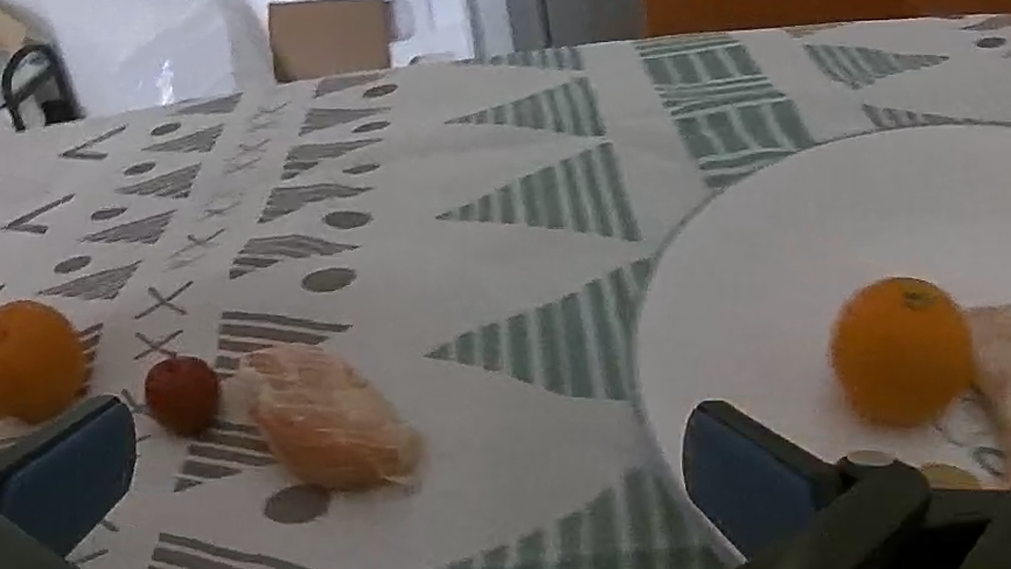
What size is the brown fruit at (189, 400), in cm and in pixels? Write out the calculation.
True size ≈ 2.5 cm
Edge pixels: (160, 362), (208, 426)
Size in the image = √((208 - 160)² + (426 - 362)²) = 80 px
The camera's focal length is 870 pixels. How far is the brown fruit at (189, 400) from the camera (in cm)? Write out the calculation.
Distance = focal length × true size / size in the image = 870 × 2.5 / 80 = 27.2 cm
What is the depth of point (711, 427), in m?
0.11
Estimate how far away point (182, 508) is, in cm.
22.8
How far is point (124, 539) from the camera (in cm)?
22.1
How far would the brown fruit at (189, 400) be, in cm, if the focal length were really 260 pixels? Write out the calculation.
Distance = focal length × true size / size in the image = 260 × 2.5 / 80 = 8.1 cm
